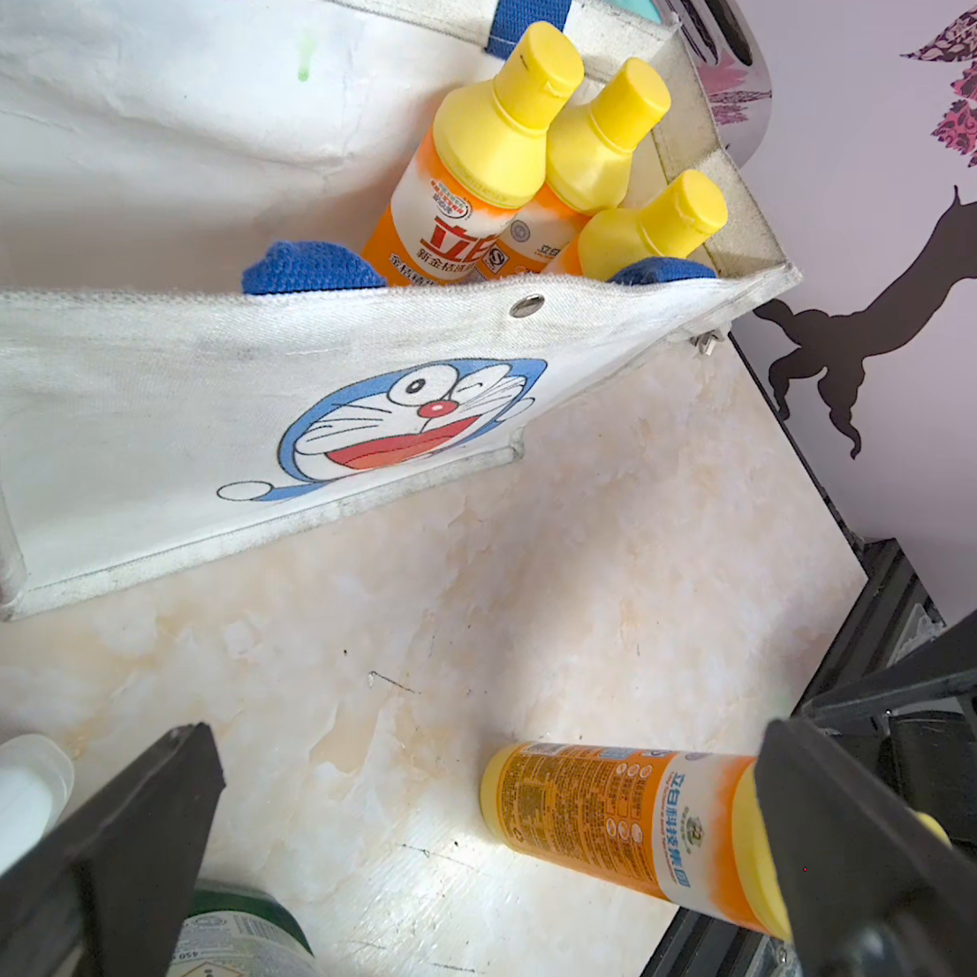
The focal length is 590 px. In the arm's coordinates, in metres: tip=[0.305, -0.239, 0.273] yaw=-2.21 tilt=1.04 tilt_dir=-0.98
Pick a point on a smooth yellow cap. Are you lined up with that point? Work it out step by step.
Smooth yellow cap: at (539, 80)
Where the gripper would land if it went straight down: (227, 757)
Error right in the image ≈ 0.038 m
Error up in the image ≈ 0.214 m
Image right, in the arm's axes = (cos(yaw), sin(yaw)) = (cos(-2.21), sin(-2.21)) = (-0.597, -0.803)
Image up, in the arm's axes = (-sin(yaw), cos(yaw)) = (0.803, -0.597)
Move = error right × image right + error up × image up = 0.038 × (-0.597, -0.803) + 0.214 × (0.803, -0.597) = (0.149, -0.158) m
New position = tip + move = (0.305, -0.239) + (0.149, -0.158) = (0.454, -0.397) m
Distance to move = √(0.149² + (-0.158)²) = 0.217 m
Lined up (within 0.02 m)? 0.217 ≥ 0.02, so no
